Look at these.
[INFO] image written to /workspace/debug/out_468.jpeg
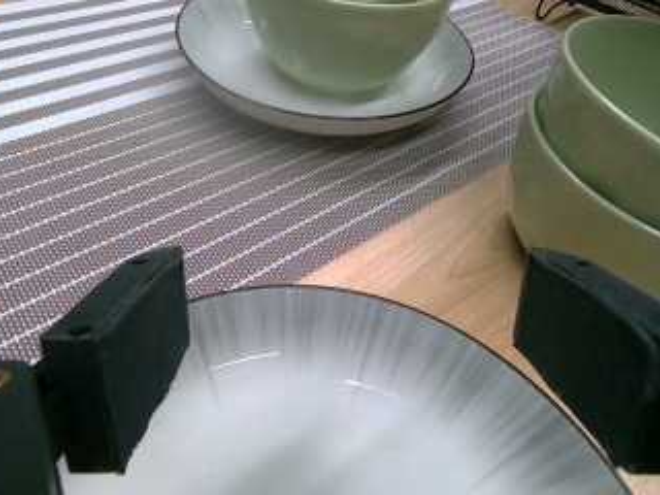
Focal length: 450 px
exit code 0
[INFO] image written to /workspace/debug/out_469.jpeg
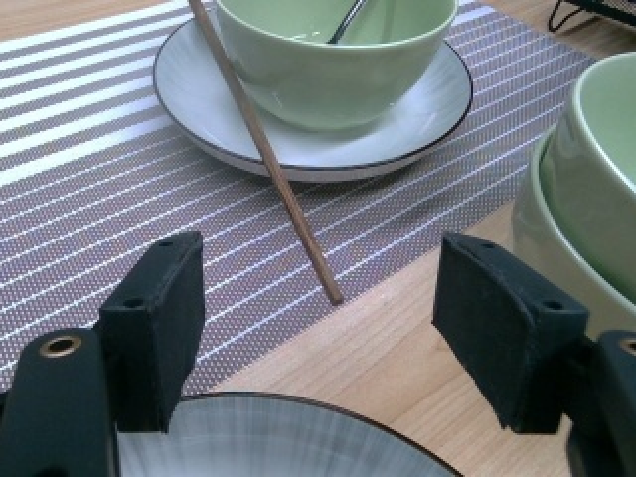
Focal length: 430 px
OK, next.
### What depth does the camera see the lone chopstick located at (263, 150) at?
Approx. 188 mm.

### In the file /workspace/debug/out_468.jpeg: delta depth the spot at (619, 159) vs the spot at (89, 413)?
Approx. 83 mm.

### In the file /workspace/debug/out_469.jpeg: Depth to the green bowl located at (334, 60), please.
Approx. 184 mm.

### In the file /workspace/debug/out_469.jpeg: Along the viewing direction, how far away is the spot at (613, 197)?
Approx. 120 mm.

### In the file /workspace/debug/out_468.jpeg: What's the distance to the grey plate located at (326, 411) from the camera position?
Approx. 149 mm.

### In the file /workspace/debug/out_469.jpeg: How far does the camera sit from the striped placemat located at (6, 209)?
Approx. 198 mm.

